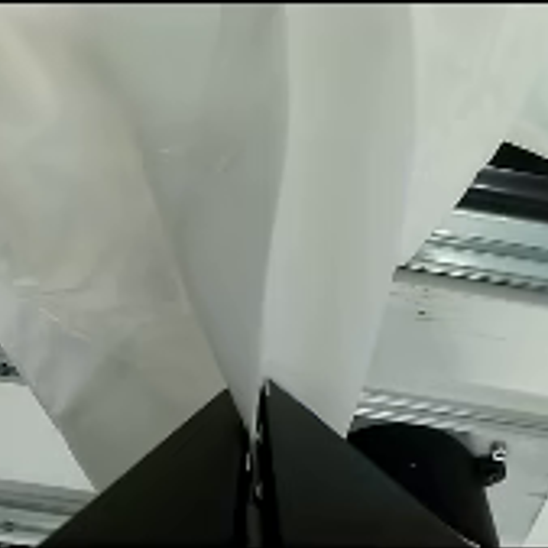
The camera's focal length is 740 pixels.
**Check whether the distance from the camera to pixel (14,374) exceeds 12 in. Return JSON.**
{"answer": true}

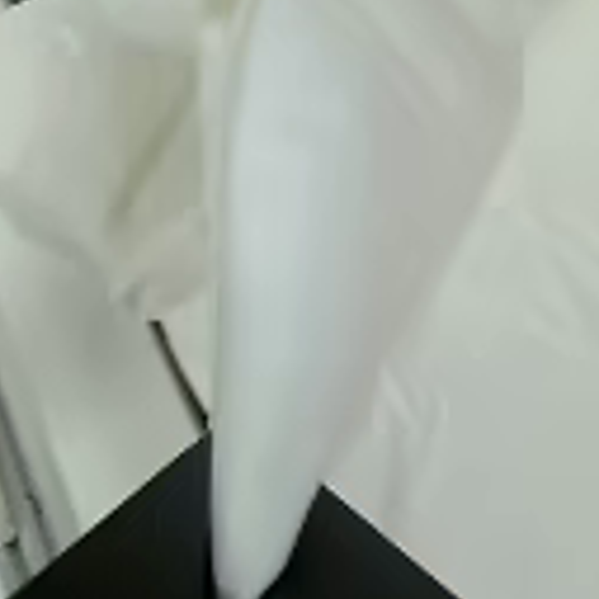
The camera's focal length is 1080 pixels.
**Check whether the distance from the camera to pixel (2,228) exceeds 10 in. Return JSON.**
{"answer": true}

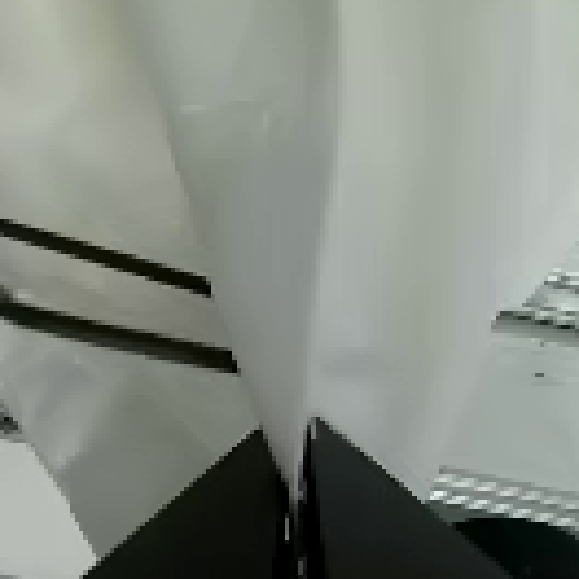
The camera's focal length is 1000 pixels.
**Check whether the distance from the camera to pixel (63,537) exceeds 12 in. Return JSON.**
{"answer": true}

